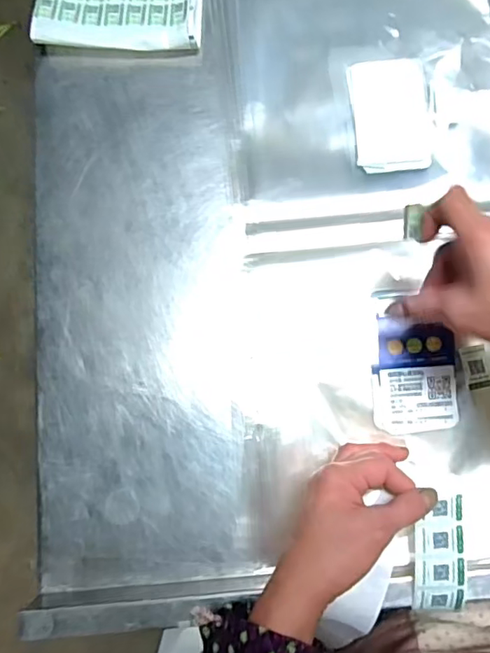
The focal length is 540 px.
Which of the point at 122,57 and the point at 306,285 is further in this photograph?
the point at 122,57

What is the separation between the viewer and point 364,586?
38.7cm

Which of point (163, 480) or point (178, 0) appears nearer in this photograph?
point (163, 480)

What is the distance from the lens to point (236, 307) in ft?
1.540

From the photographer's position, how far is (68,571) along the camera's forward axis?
1.453ft

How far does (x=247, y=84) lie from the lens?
502 mm

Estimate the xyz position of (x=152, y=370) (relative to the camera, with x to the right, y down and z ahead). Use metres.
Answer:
(-0.078, 0.038, 0.468)

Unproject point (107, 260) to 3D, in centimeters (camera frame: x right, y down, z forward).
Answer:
(-11.8, -5.8, 48.6)

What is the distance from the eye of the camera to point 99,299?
0.483 metres

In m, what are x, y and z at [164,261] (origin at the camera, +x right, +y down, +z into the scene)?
(-0.069, -0.056, 0.482)

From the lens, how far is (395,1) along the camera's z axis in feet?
1.655

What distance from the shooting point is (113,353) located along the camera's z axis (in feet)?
1.557

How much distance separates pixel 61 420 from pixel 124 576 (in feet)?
0.452

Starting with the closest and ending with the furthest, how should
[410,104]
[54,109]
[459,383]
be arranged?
[459,383], [410,104], [54,109]

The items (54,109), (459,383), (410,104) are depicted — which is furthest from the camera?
(54,109)

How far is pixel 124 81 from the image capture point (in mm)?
516

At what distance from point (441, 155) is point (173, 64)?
0.260 m

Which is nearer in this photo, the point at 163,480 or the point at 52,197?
the point at 163,480

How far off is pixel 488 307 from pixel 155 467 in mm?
294

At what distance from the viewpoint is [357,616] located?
1.243ft

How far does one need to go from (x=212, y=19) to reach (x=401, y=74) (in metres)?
0.185

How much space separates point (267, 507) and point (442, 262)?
233 mm

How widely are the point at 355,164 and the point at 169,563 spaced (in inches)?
14.59
